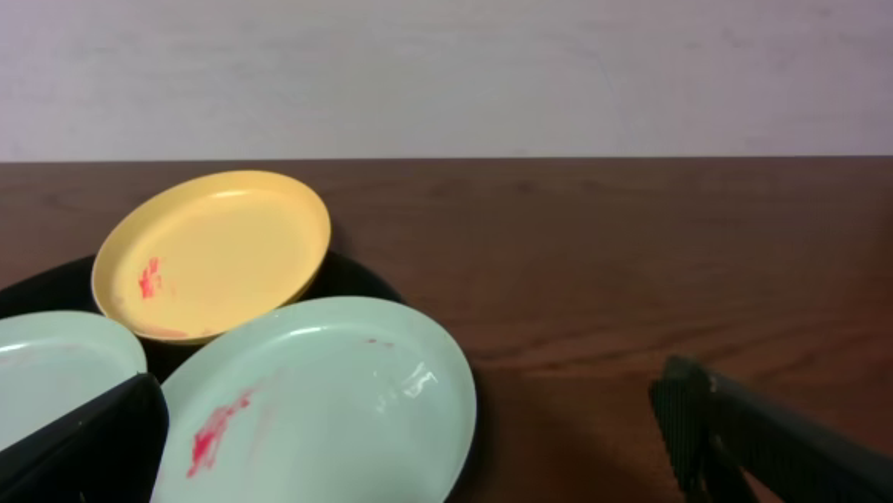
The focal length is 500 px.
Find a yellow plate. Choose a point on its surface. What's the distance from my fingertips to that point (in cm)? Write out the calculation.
Where the fingertips would meet: pixel (395, 407), depth ≈ 9.5 cm
Yellow plate: pixel (211, 251), depth ≈ 40.8 cm
Forward = object depth − fingertip depth = 40.8 − 9.5 = 31.3 cm
Right of the fingertips ≈ -15.2 cm
Down from the fingertips ≈ -1.2 cm
Straight-line distance = √(forward² + right² + down²) = √(31.3² + (-15.2)² + (-1.2)²) = 34.8 cm
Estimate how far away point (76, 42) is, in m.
0.562
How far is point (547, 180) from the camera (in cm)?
55.6
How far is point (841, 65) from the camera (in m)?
0.530
